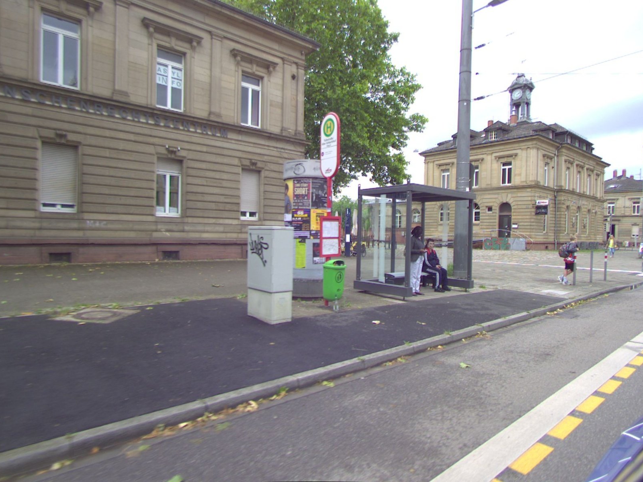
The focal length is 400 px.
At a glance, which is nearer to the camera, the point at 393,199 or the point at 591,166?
the point at 393,199

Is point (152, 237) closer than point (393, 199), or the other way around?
point (393, 199)

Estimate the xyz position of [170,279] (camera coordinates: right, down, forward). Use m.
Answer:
(-3.96, 0.96, 10.36)

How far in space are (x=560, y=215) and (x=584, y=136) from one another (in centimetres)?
990

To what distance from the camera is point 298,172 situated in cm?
807

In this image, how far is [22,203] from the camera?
11743mm

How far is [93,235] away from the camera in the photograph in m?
13.0

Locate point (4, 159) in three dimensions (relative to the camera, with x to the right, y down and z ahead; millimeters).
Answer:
(-9244, -2290, 11434)

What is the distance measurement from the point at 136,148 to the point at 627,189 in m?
82.6

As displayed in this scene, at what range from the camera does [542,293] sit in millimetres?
10379

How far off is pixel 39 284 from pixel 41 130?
5.86 metres

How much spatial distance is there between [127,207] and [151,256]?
1.83 meters

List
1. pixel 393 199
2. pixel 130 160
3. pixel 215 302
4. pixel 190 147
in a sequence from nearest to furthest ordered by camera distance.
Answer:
pixel 215 302, pixel 393 199, pixel 130 160, pixel 190 147

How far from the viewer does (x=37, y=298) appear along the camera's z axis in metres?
7.29

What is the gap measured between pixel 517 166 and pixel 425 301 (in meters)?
34.6

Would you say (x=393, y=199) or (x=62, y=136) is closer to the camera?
(x=393, y=199)

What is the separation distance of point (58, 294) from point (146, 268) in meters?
4.43

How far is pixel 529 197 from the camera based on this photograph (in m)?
37.0

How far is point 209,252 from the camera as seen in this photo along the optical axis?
15.6m

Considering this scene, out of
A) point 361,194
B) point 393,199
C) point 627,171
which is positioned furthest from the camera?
point 627,171

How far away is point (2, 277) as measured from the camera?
9.35 meters

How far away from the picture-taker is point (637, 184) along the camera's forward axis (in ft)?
231

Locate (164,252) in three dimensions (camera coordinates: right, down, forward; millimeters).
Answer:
(-5825, 396, 14753)
